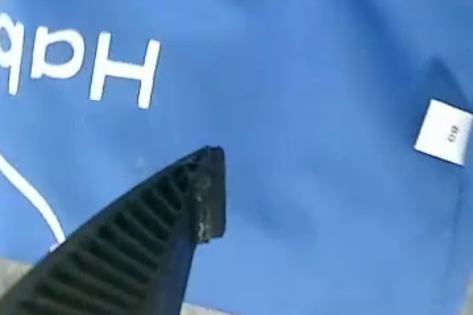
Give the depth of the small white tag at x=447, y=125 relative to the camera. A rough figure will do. The depth is 0.19 m.
